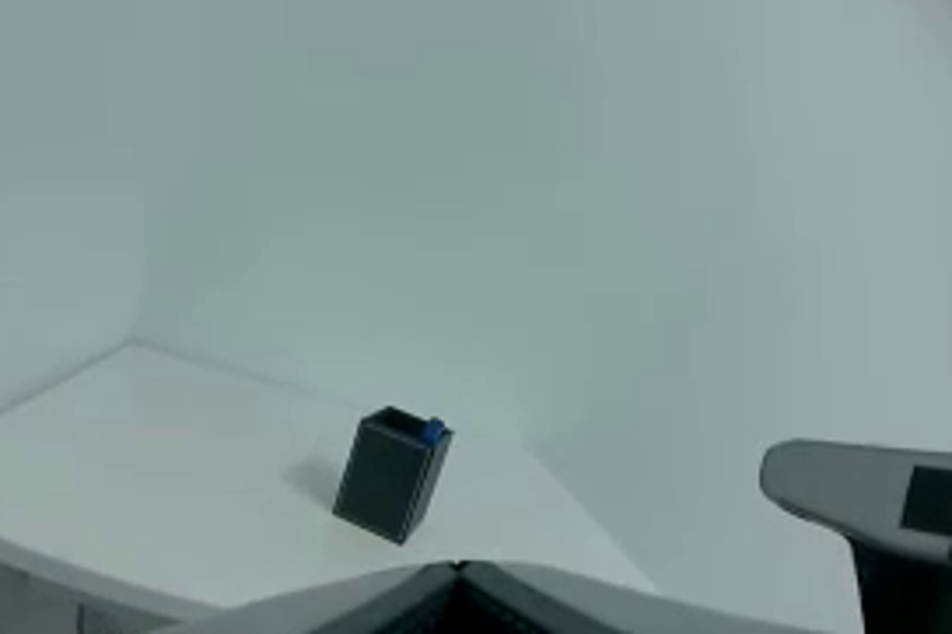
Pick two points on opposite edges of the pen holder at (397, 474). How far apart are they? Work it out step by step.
Real size ≈ 9.7 cm
Edges: (348, 461), (431, 486)
Size in the image = √((431 - 348)² + (486 - 461)²) = 87 px
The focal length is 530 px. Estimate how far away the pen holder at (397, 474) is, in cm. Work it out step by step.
Distance = focal length · real size / size in the image = 530 · 9.7 / 87 = 59.1 cm
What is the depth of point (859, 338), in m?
1.241
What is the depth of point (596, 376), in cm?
106.6
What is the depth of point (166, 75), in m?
0.676
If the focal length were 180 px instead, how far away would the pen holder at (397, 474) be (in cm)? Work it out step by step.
Distance = focal length · real size / size in the image = 180 · 9.7 / 87 = 20.1 cm
